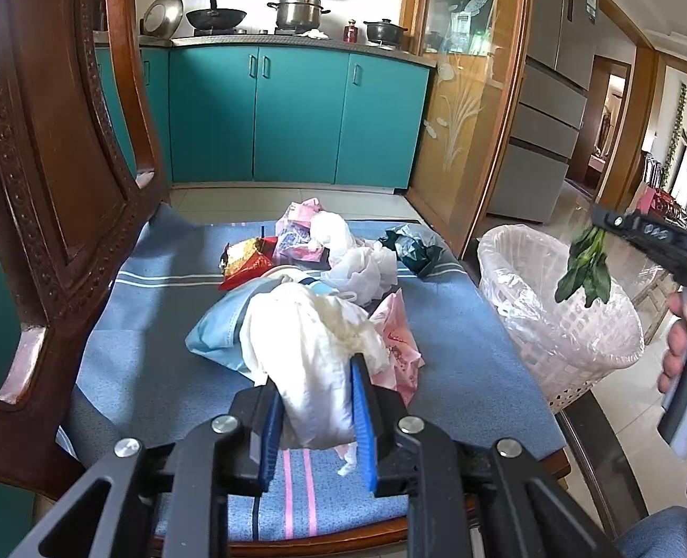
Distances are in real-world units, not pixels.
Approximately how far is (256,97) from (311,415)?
152.0cm

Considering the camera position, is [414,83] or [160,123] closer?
[160,123]

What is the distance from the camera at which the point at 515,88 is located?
86.8 centimetres

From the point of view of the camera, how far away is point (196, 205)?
4.397 feet

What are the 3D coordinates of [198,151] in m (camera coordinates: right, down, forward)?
(-0.689, -0.620, 1.365)

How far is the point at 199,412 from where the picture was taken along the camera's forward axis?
0.214m

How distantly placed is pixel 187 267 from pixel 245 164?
1.278 metres

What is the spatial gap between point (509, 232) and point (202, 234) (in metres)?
0.442

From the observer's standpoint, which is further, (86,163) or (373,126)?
(373,126)

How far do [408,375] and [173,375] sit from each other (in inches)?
7.54

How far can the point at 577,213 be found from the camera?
2344mm

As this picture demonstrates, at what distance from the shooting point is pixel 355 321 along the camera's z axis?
0.132 metres

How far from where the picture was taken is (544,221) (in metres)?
1.863

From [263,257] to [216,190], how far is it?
1348 mm

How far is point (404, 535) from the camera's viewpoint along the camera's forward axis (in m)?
0.168

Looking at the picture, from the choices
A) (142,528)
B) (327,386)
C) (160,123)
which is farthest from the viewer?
(160,123)

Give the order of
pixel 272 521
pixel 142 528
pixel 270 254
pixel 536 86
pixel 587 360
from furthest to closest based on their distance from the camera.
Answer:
pixel 536 86
pixel 270 254
pixel 587 360
pixel 272 521
pixel 142 528

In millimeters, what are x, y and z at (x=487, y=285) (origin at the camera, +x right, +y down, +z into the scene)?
(166, 7, 346)

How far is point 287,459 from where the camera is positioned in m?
0.198

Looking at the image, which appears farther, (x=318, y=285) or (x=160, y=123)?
(x=160, y=123)

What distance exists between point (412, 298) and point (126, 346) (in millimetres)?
299

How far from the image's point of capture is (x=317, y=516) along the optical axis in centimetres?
15.8

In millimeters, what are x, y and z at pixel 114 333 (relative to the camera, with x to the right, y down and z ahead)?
(-220, 53, 253)
